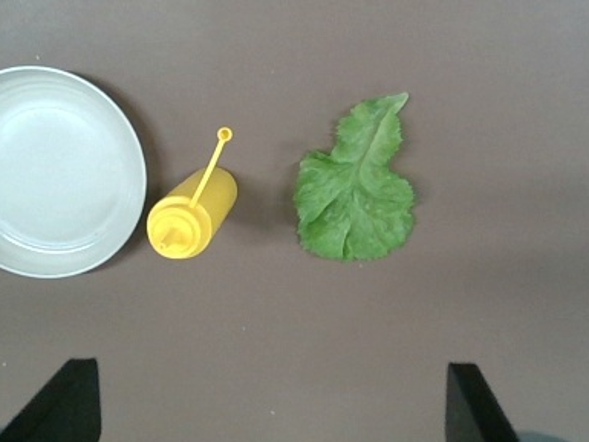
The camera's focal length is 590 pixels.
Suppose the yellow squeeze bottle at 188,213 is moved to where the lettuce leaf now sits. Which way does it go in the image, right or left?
right
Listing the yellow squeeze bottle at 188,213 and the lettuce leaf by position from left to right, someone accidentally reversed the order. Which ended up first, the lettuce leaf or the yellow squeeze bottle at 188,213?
the lettuce leaf
